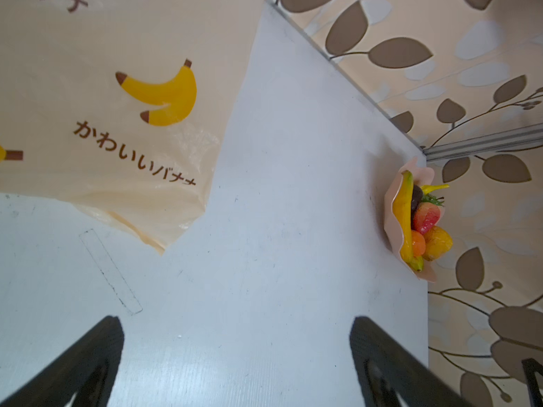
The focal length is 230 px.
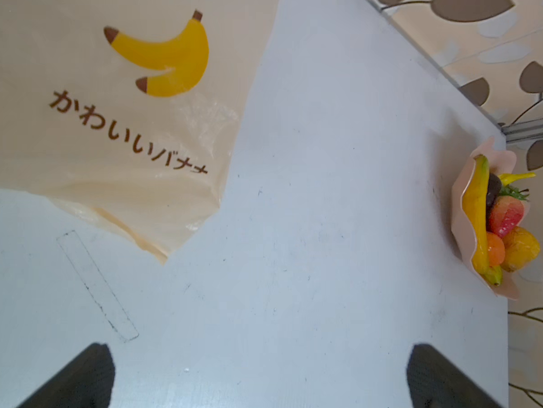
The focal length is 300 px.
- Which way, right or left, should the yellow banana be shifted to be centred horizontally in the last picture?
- Right.
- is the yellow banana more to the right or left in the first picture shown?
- Left.
